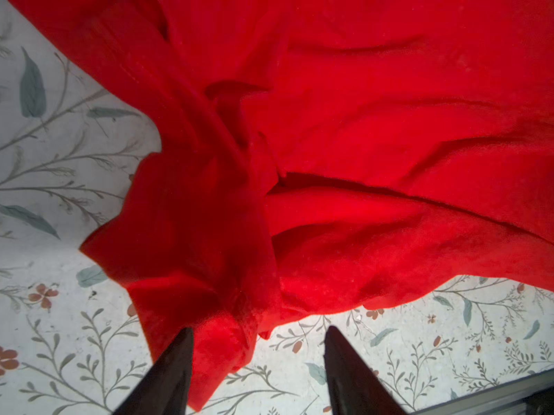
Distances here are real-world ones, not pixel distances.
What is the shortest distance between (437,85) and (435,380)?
270mm

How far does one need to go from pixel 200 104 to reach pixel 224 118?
1.8 centimetres

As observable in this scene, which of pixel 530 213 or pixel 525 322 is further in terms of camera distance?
pixel 525 322

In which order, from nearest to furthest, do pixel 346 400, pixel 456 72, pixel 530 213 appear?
pixel 346 400 → pixel 456 72 → pixel 530 213

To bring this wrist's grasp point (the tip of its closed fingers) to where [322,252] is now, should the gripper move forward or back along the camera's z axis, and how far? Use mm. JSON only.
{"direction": "forward", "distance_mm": 78}

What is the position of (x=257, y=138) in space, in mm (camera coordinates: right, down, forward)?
(-14, -44, 159)

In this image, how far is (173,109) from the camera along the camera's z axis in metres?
0.136

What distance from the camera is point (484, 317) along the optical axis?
0.268 metres

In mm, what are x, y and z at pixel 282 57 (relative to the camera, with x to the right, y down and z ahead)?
(3, -95, 160)

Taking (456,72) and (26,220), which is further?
(456,72)

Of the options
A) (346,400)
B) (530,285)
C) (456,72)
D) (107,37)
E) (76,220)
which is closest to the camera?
(346,400)

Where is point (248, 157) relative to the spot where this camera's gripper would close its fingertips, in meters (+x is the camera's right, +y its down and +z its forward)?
(-0.010, -0.082, 0.058)

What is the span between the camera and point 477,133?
0.747 feet

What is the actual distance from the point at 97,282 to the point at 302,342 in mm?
163

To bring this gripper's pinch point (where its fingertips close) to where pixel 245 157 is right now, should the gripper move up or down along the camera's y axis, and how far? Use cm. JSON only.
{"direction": "up", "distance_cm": 8.1}

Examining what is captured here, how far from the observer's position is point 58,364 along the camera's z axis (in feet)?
0.474

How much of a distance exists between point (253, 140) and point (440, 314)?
24.5cm

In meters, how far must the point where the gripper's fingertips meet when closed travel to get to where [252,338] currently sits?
0.050

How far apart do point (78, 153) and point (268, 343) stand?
7.37 inches

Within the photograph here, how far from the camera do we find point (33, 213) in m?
0.131

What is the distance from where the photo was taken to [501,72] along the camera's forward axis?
227 millimetres

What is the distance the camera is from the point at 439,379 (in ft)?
0.848

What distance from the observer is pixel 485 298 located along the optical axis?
0.867 feet

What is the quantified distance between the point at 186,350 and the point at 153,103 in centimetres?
12.7

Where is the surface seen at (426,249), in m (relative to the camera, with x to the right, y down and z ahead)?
(0.124, 0.033, 0.206)

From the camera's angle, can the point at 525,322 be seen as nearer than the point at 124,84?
No

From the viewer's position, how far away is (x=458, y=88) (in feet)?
0.706
